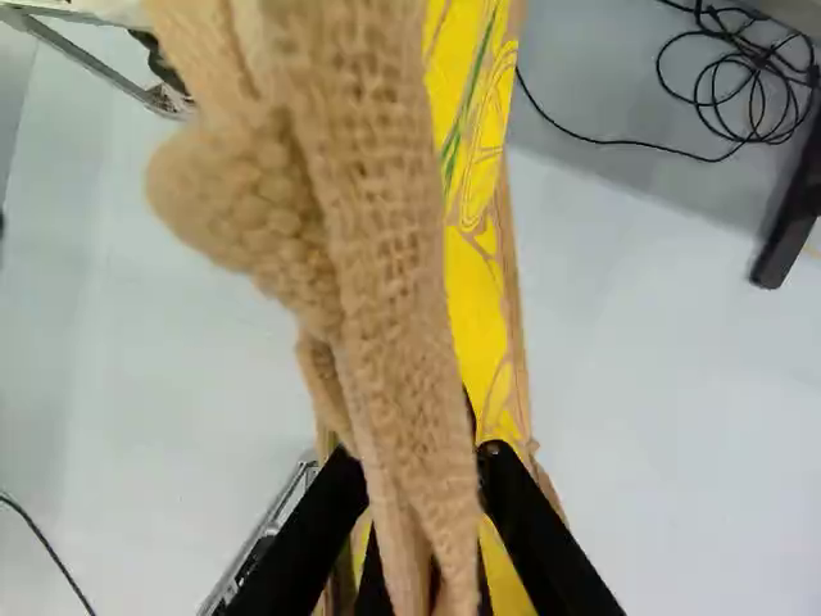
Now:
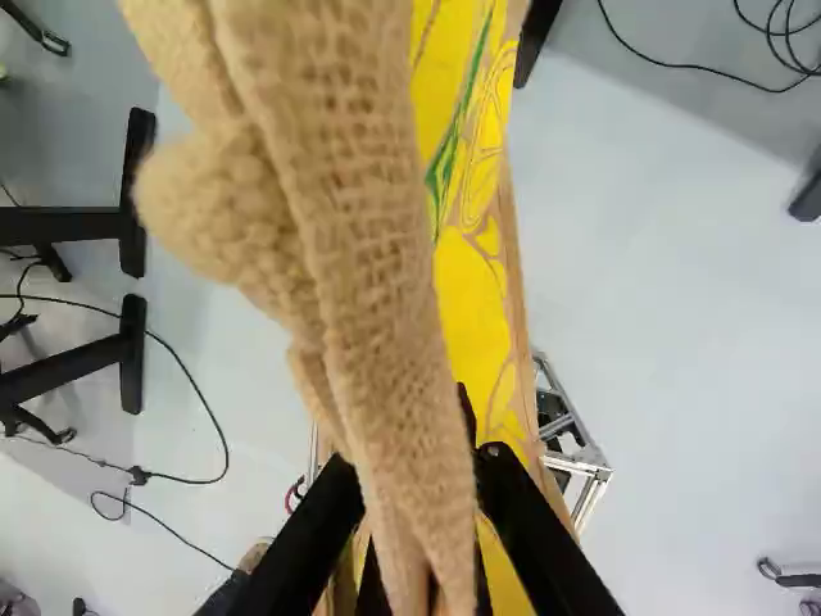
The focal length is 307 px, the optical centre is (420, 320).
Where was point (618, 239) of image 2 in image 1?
[581, 324]
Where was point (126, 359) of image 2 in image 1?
out of view
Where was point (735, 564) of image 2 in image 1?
out of view
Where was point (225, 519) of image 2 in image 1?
out of view
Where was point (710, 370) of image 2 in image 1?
[705, 459]
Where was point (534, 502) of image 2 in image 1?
on the gripper
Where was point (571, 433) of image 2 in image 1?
out of view
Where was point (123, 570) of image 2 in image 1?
out of view
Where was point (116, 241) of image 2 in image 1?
out of view
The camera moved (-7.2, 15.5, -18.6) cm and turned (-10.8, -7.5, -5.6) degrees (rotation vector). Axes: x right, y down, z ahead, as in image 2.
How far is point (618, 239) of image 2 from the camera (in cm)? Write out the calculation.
In image 1: (581, 324)
Lens distortion: small
Corrected for the turn = (581, 324) rotated by (10.8, 7.5, 5.6) degrees = (640, 283)
Disparity in y = 283 - 239 = 44 px
Pixels from centre = 283 - 320 = -37 px
Depth = (focal length * move down - pixels from centre * move ahead) / disparity = (307 * 15.5 - (-37) * (-18.6)) / 44 = (4758.5 - 688.2) / 44 = 4070.3 / 44 = 92.5 cm
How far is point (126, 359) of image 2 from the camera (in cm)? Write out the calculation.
In image 1: out of view, so can't triangulate
Estimated depth ≈ 124.0 cm
